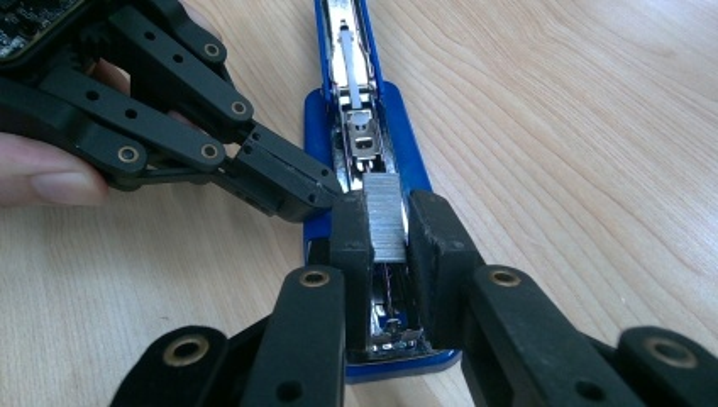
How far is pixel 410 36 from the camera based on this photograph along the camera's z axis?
0.716 feet

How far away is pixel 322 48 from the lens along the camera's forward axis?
6.59 inches

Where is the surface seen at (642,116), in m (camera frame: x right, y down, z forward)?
(0.143, -0.044, 0.184)

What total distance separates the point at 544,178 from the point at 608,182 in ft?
0.094

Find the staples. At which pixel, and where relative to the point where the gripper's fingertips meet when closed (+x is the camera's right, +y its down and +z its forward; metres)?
[386,223], offset (-0.001, -0.001, -0.013)

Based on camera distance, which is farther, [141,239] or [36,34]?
[141,239]

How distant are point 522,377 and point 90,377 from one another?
6.04 inches

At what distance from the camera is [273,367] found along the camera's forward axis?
5.1cm

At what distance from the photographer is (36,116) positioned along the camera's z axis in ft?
0.288

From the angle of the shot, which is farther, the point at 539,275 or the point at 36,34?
the point at 539,275

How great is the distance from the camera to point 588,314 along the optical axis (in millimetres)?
139

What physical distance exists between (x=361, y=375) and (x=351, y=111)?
0.100m

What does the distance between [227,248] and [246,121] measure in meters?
0.060

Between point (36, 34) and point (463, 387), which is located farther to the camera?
point (463, 387)

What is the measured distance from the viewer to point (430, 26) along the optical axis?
22.2 centimetres

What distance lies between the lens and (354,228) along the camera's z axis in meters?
0.078

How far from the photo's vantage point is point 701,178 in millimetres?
165

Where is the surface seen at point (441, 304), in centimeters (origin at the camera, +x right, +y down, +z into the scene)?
(1.7, 2.1, 7.5)
